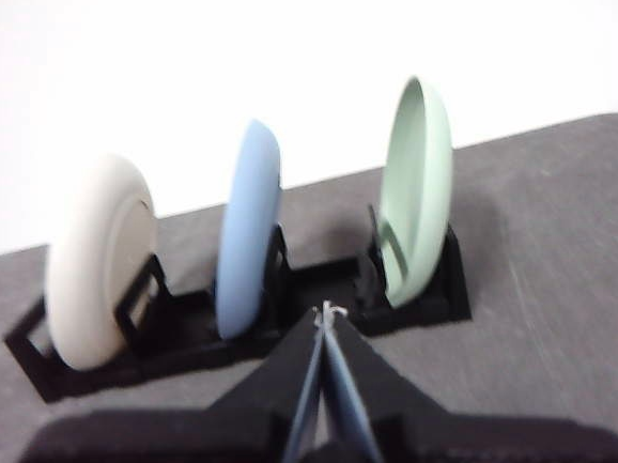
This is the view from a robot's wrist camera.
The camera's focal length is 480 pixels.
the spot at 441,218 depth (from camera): 34.4 cm
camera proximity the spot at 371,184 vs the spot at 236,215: the spot at 236,215
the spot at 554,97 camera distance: 73.1 cm
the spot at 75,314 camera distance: 39.0 cm
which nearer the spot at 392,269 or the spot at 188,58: the spot at 392,269
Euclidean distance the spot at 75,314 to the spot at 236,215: 15.7 cm
